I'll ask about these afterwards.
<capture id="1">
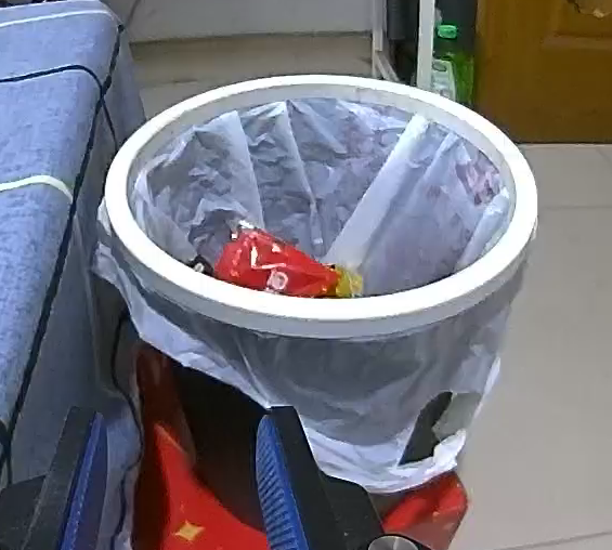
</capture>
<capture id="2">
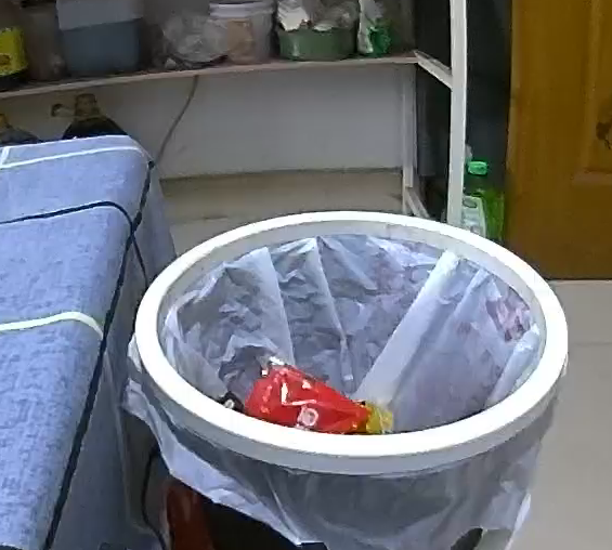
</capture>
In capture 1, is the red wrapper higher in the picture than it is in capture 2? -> yes
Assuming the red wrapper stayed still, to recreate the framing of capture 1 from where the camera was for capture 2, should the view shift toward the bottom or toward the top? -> toward the bottom
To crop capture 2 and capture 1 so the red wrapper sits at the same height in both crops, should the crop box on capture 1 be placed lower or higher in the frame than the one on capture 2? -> higher
